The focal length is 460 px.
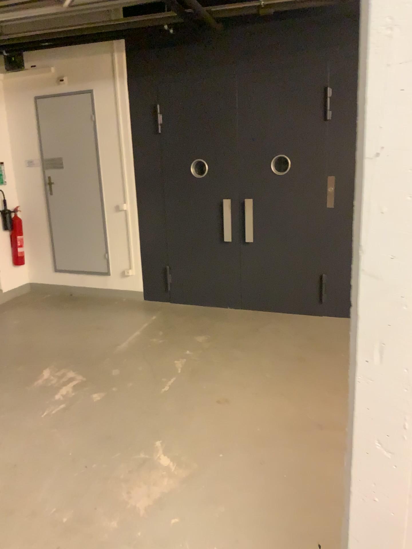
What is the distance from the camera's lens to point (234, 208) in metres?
4.86

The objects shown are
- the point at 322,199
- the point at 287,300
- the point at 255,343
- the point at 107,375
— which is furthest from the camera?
the point at 287,300

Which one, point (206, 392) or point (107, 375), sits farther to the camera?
point (107, 375)

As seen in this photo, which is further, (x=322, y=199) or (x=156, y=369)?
(x=322, y=199)

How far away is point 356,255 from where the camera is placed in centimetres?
72

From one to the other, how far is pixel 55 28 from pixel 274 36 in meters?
2.05

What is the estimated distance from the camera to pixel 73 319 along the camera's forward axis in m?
4.89

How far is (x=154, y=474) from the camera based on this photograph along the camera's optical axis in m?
2.37

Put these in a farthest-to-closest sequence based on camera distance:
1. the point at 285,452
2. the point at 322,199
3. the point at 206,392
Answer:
the point at 322,199 → the point at 206,392 → the point at 285,452

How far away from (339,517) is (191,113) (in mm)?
3947

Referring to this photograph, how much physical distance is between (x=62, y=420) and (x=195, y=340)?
1565 mm

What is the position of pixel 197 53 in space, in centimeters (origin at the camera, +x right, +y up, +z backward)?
(-8, 218, -466)

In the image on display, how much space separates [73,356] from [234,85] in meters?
3.01

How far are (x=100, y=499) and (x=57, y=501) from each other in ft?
0.67

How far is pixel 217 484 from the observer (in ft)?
7.47

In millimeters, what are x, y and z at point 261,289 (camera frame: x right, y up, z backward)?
(610, -227, -4938)

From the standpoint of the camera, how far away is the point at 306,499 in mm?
2154

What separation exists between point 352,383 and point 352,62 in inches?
163

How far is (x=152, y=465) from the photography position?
2.44 meters

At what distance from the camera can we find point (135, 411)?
3.00 m

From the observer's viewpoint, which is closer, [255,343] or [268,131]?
[255,343]

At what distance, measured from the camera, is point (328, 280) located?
4.66 metres

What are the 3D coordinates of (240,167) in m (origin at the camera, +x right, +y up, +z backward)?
(0.36, 1.04, -4.73)
